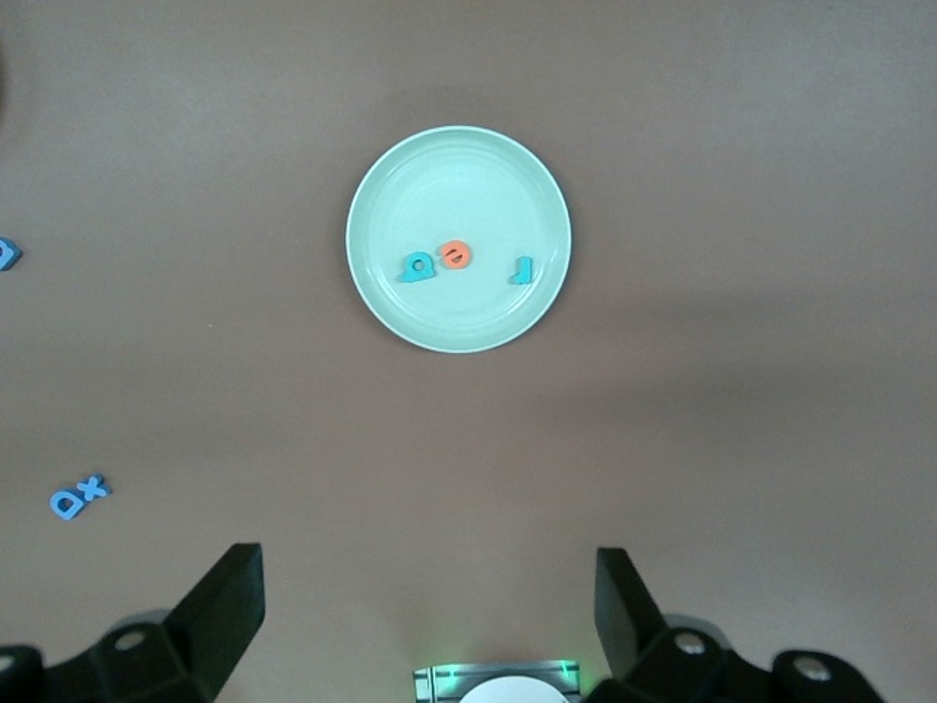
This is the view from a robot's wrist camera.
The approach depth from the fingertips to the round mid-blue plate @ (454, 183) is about 35.9 centimeters.
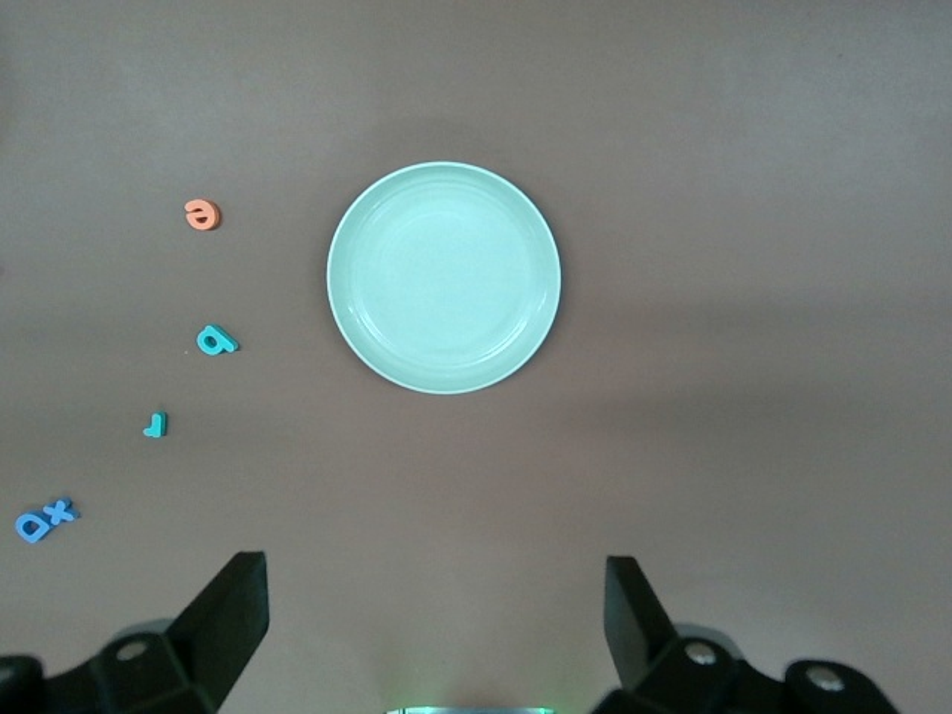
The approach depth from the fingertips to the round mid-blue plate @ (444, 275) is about 35.5 centimeters.
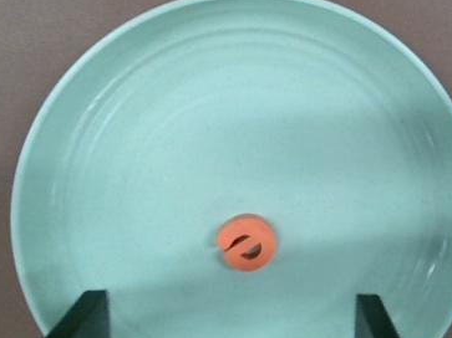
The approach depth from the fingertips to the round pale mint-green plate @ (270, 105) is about 5.9 centimeters.
